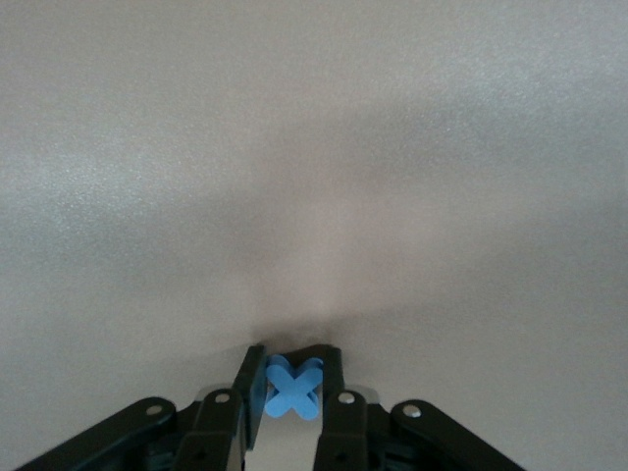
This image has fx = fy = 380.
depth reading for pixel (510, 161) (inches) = 5.7
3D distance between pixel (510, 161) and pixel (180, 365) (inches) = 6.2
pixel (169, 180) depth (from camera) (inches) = 5.7
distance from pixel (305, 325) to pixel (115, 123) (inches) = 4.2
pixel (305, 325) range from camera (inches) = 6.2
